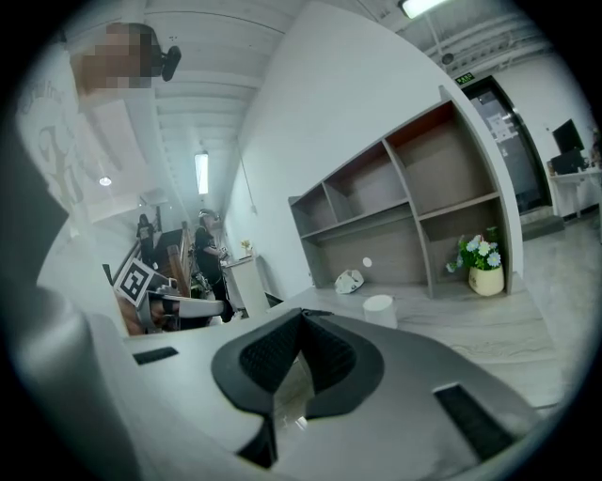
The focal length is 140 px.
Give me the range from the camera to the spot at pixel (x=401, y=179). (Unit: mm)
370 millimetres
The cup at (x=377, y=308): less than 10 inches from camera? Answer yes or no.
No
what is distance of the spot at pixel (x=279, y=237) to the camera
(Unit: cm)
144.9 centimetres
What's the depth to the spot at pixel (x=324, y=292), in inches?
30.8 inches
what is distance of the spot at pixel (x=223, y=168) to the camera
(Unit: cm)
256.4 centimetres
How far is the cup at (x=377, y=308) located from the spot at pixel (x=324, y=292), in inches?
19.1 inches
